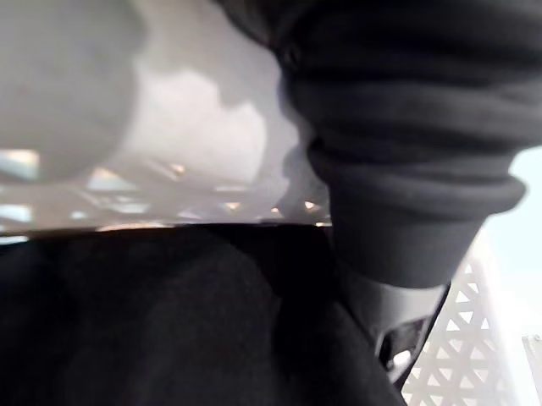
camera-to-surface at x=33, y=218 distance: 8 cm
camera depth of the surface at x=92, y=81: 7 cm
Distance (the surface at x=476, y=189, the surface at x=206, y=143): 8 cm
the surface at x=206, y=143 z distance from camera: 8 cm
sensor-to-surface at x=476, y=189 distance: 7 cm
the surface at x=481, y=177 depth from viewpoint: 7 cm
